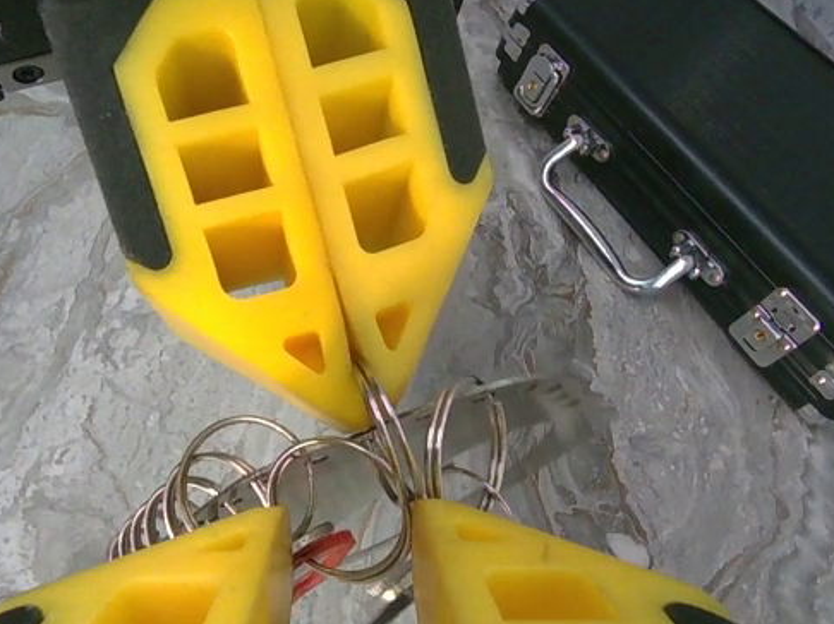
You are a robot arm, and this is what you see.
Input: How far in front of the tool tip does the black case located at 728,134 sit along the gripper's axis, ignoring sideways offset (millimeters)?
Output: 299 mm.
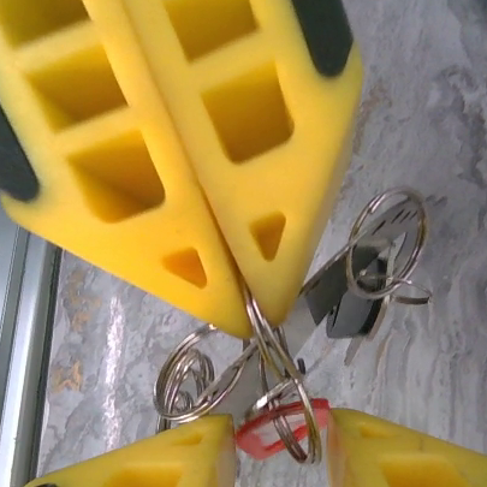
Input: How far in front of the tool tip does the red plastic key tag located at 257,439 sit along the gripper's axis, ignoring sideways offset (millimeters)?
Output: 16 mm.
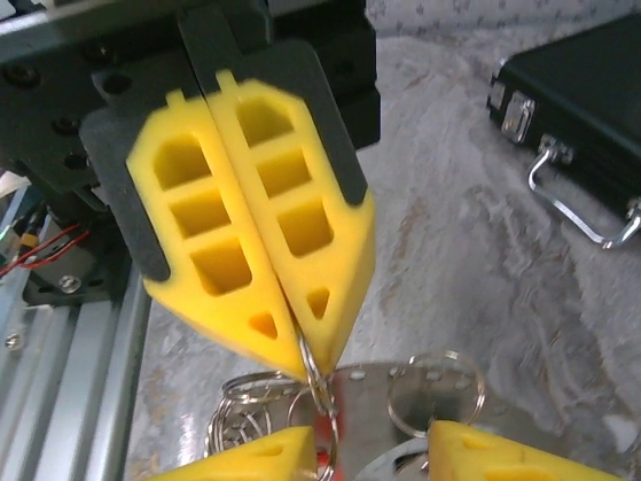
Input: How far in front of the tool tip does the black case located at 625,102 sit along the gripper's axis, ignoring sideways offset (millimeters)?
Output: 321 mm.
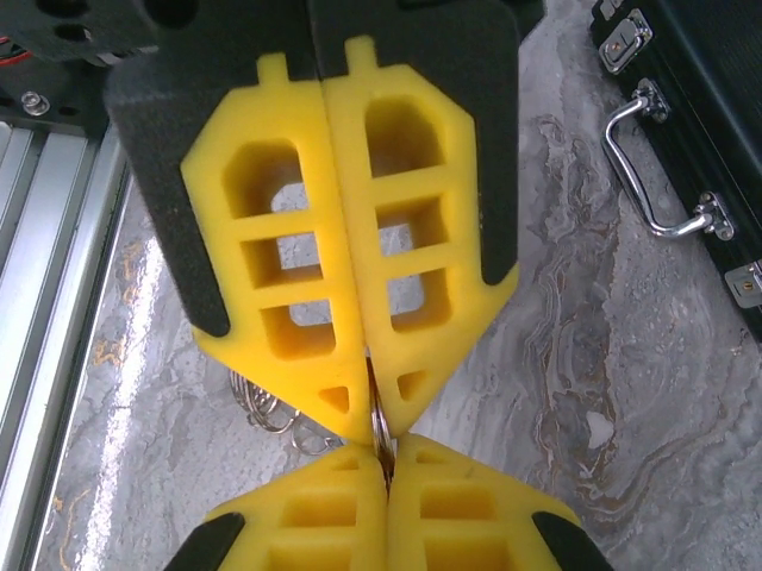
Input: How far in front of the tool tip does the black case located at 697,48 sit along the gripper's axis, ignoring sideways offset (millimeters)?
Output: 274 mm.
